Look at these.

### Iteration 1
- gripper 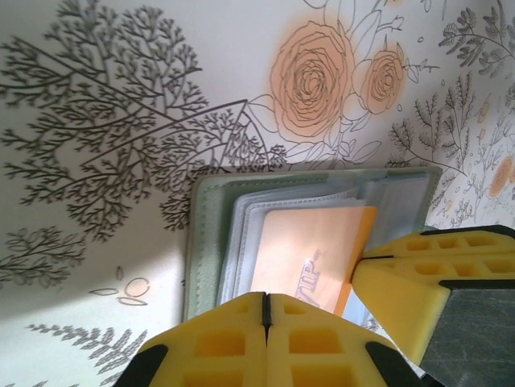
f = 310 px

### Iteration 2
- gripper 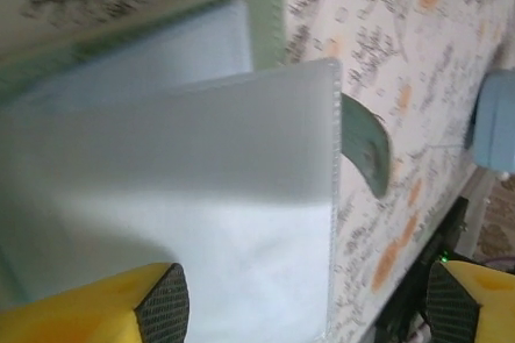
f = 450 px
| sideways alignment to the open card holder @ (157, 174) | 3.4 cm to the left |
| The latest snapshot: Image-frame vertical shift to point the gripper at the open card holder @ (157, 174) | up |
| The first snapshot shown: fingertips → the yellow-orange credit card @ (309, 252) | 3.7 cm |
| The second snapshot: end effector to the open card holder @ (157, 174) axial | 1.7 cm |
